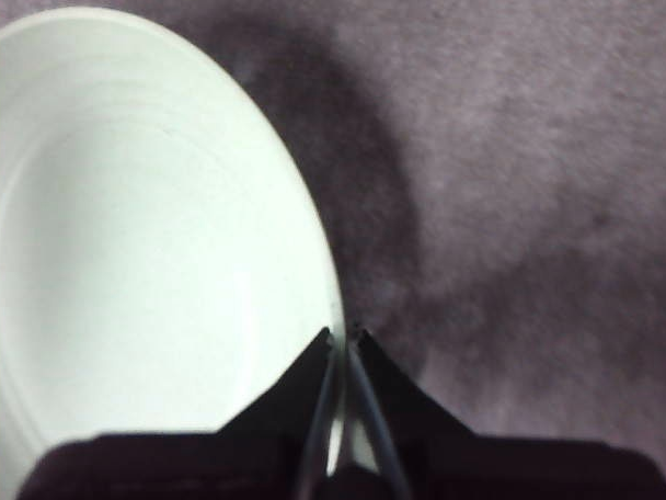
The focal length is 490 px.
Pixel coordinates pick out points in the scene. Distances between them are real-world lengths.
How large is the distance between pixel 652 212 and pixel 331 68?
0.324 feet

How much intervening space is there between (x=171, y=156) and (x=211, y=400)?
0.084 m

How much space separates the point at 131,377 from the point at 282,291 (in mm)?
75

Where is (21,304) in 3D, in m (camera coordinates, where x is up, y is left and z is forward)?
(-0.022, 0.125, 0.202)

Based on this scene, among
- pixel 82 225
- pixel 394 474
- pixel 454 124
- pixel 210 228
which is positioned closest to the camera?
pixel 394 474

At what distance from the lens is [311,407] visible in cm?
8.9

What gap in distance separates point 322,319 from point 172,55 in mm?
89

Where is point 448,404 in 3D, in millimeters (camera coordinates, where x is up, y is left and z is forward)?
(-42, -32, 135)

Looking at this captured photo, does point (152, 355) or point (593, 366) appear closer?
point (593, 366)

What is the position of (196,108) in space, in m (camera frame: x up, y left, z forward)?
(0.044, 0.042, 0.155)

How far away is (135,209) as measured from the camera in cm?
17.9

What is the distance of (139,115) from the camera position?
0.168 metres

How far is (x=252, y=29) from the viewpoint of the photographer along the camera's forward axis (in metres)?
0.172

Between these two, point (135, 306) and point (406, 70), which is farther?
point (135, 306)

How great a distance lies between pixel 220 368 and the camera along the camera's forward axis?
0.554 ft

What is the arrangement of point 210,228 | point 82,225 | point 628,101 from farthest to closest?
point 82,225 > point 210,228 > point 628,101

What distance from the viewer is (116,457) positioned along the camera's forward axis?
55 millimetres

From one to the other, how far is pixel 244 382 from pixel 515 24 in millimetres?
133

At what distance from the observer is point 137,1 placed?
203mm

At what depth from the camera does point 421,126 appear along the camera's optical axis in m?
0.140

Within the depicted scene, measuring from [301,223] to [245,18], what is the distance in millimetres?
81

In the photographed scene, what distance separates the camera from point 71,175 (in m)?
0.186

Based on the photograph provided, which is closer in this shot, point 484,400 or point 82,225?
point 484,400
